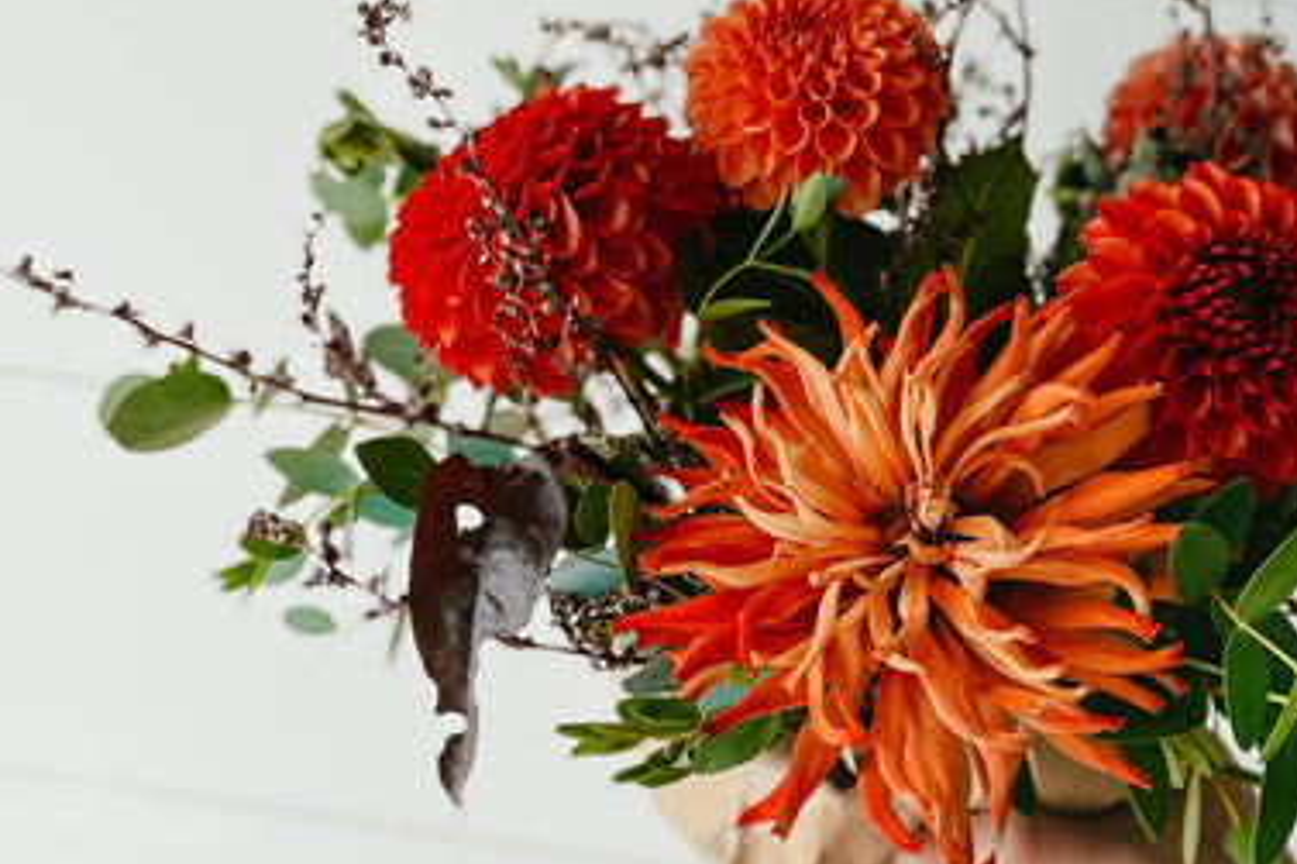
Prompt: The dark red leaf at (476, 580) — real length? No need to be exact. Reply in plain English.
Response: It measures roughly 7 cm.

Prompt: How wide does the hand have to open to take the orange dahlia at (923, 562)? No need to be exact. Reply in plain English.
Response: About 11 cm, judging by the image.

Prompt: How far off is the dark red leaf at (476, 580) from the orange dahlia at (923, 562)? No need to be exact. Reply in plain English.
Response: Somewhere around 10 cm.

